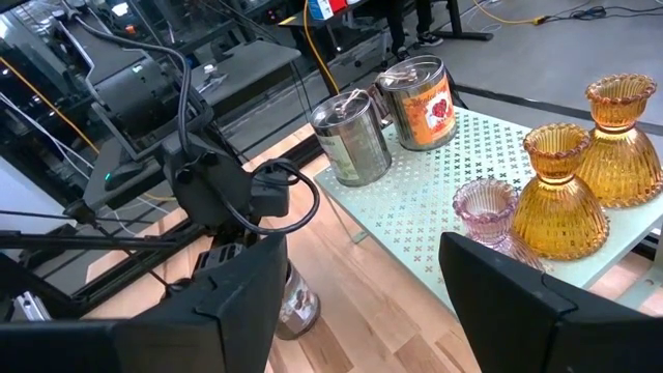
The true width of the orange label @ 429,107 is 5.5 centimeters.
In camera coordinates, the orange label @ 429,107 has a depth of 38.1 centimeters.
